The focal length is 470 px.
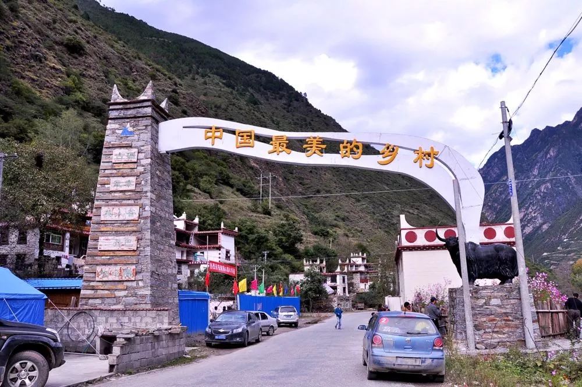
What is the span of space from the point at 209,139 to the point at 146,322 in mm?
5921

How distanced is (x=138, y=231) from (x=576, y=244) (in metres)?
55.8

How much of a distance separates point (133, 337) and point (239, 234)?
5123 centimetres

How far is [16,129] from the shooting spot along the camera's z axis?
1641 inches

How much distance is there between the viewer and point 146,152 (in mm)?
14586

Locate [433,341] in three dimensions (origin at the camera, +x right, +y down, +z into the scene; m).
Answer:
(2.78, 2.87, 9.09)

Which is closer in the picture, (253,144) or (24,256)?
(253,144)

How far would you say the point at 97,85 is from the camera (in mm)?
72625

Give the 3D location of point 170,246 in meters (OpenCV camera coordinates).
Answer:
(-3.86, 1.70, 14.95)

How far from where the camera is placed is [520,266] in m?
11.6

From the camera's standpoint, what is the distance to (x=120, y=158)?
14719 millimetres

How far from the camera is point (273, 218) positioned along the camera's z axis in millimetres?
78750

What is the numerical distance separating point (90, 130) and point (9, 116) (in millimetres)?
11200

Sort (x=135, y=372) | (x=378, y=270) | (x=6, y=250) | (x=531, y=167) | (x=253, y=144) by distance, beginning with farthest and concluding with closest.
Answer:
(x=378, y=270)
(x=531, y=167)
(x=6, y=250)
(x=253, y=144)
(x=135, y=372)

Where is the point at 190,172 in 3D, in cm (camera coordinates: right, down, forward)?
(-1587, -334, 7344)

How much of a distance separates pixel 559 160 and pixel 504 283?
1553 inches

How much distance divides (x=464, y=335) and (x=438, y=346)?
4.07 metres

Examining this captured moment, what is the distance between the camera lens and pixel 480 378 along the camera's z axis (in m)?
8.28

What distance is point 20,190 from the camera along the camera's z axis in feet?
75.3

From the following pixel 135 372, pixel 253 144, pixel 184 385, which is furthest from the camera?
pixel 253 144

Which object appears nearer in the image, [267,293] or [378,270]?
[267,293]

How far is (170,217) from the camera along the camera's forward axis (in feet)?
50.4

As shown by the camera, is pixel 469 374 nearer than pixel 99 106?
Yes
